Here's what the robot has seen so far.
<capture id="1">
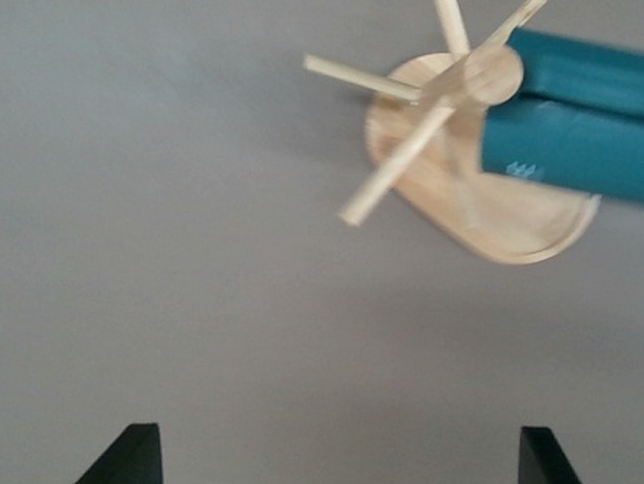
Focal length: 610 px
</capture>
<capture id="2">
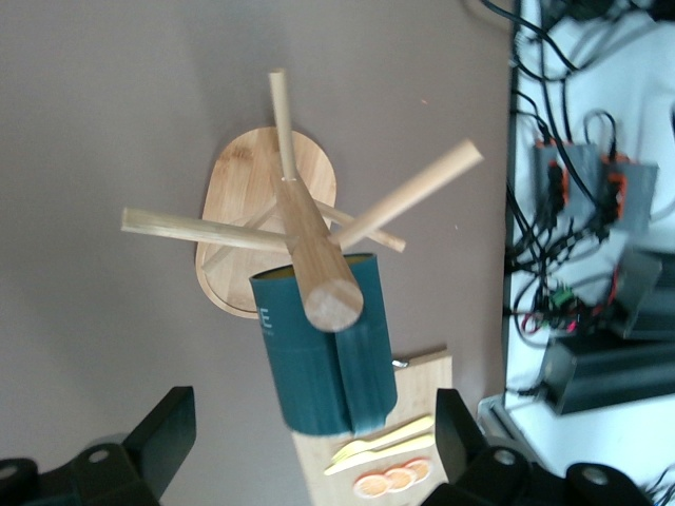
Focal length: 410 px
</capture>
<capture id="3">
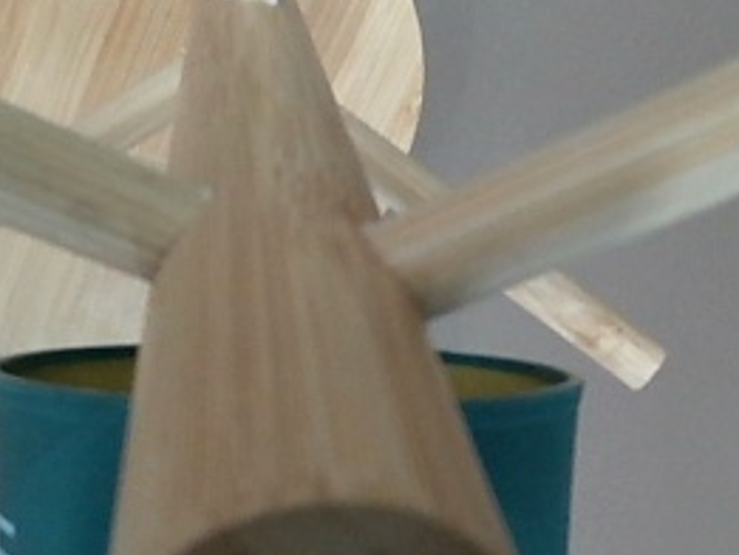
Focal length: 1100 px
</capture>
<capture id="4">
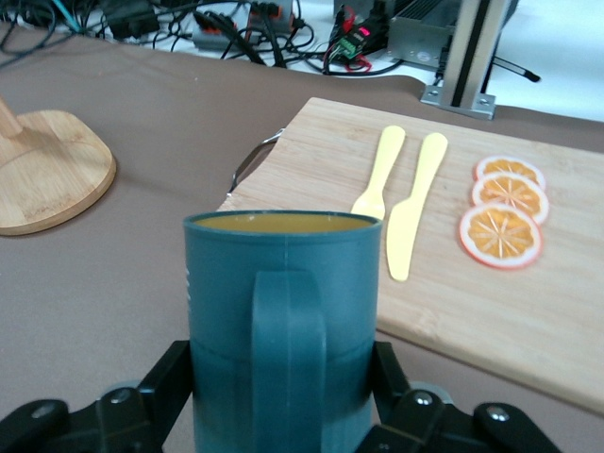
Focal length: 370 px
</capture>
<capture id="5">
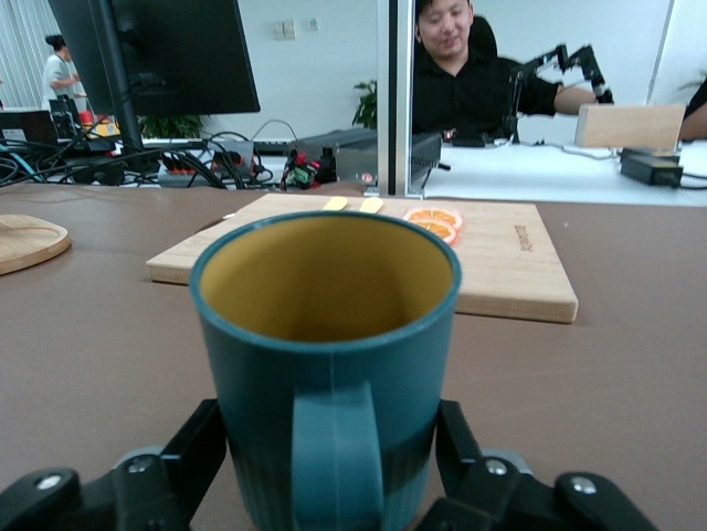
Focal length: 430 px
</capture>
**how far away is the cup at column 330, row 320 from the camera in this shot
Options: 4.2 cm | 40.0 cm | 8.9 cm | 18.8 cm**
18.8 cm

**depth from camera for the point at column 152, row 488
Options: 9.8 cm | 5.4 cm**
9.8 cm

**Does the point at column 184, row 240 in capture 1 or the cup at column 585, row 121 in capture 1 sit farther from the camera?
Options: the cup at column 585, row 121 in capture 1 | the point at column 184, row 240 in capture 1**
the point at column 184, row 240 in capture 1

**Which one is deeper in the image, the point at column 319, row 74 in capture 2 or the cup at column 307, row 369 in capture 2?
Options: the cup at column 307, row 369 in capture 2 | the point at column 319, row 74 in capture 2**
the point at column 319, row 74 in capture 2

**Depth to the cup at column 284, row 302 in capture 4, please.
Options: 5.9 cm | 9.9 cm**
9.9 cm

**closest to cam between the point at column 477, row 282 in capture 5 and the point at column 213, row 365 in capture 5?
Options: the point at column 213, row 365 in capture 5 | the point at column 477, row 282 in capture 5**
the point at column 213, row 365 in capture 5

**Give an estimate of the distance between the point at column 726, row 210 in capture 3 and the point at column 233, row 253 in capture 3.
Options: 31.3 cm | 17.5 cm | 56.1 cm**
31.3 cm

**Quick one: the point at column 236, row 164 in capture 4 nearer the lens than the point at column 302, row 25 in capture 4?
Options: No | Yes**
Yes

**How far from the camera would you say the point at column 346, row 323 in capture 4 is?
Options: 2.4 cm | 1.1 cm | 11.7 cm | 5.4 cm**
11.7 cm

